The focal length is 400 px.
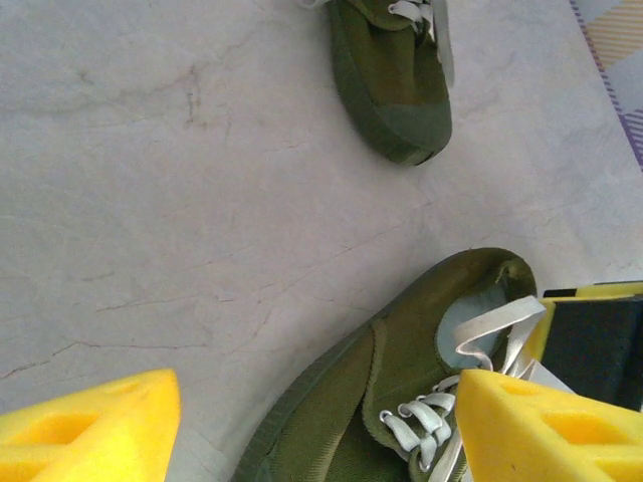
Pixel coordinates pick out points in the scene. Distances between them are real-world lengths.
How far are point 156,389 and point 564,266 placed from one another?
432 millimetres

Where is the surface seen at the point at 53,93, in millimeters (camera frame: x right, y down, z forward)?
(-136, -77, 203)

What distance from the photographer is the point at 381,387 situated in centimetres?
20.5

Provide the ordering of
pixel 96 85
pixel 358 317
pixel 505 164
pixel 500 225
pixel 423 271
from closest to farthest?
pixel 96 85 < pixel 358 317 < pixel 423 271 < pixel 500 225 < pixel 505 164

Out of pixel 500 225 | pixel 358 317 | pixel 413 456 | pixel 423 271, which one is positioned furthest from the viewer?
pixel 500 225

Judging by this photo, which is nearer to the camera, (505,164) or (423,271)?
(423,271)

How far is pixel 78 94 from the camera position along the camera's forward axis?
20.9 cm

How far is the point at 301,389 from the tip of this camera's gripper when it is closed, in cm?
10.8

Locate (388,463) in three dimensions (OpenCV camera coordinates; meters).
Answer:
(0.037, 0.114, 0.202)

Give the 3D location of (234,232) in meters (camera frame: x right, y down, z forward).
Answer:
(-0.048, -0.006, 0.232)

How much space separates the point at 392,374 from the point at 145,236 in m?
0.150

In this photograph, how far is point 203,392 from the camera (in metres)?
0.199

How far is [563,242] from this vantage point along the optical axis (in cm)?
41.4

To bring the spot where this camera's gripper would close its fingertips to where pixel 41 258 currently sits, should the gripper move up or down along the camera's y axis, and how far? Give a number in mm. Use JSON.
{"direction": "up", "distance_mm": 28}

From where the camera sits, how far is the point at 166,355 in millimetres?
195

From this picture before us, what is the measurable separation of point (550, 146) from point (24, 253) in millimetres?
511

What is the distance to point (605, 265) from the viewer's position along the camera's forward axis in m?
0.446

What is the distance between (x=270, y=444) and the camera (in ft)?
0.576

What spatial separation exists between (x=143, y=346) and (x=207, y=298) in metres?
0.040

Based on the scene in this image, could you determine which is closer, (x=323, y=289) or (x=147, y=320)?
(x=147, y=320)

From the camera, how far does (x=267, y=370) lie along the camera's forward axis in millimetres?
219

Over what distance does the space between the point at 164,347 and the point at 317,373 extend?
0.078m

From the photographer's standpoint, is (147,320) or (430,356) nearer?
(147,320)

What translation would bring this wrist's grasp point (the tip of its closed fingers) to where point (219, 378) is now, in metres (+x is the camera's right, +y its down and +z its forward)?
(-0.051, 0.036, 0.112)

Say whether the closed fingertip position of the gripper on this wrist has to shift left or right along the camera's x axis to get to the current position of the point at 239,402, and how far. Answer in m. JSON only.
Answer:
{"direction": "left", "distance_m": 0.041}

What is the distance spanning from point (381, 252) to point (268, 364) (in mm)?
115

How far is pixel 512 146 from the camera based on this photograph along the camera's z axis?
418mm
